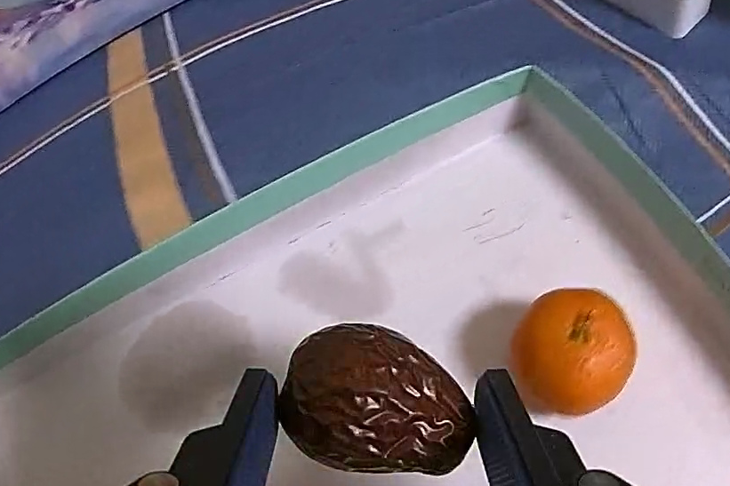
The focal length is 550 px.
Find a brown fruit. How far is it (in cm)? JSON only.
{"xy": [365, 401], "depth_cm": 10.8}
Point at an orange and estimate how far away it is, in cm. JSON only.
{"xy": [573, 345], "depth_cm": 14.5}
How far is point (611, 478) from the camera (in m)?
0.076
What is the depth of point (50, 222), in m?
0.247
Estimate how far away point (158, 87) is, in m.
0.284
